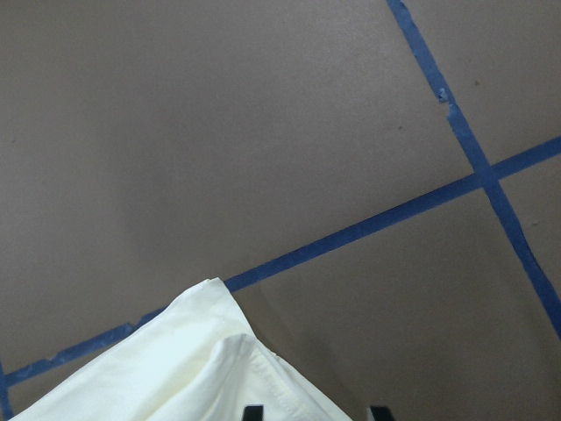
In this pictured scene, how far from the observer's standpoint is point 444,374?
0.806ft

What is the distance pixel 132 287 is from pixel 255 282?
0.315ft

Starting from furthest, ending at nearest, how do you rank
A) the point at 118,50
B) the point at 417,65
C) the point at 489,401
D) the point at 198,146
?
the point at 118,50 → the point at 198,146 → the point at 417,65 → the point at 489,401

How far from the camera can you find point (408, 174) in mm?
264

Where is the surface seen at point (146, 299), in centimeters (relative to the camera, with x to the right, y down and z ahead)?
(-9.9, 6.7, 29.9)

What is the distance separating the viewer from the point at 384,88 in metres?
0.275

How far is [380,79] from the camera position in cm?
27.6

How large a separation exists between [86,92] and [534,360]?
1.220ft

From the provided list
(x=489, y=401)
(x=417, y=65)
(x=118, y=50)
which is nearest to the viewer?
(x=489, y=401)

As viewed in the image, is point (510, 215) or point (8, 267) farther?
point (8, 267)

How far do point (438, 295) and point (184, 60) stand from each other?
0.819 feet

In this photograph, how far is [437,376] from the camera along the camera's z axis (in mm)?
246

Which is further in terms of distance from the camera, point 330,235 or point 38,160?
point 38,160

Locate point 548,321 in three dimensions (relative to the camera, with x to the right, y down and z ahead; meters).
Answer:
(0.156, 0.066, 0.236)

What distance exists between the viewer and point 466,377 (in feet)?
0.796

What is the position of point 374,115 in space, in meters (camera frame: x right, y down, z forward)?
(0.063, -0.063, 0.274)

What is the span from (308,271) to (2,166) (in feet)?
0.915

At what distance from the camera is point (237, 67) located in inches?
11.94

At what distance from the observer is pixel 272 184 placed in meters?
0.286

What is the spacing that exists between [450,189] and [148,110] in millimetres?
229

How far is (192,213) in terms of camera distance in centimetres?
29.8

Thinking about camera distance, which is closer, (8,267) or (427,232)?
(427,232)

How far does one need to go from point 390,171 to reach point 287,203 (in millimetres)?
72
